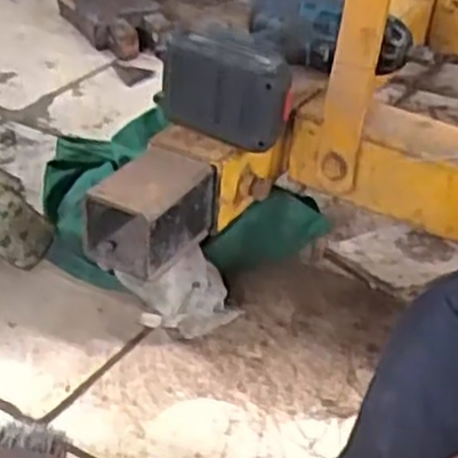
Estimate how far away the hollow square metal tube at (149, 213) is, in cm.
71.1
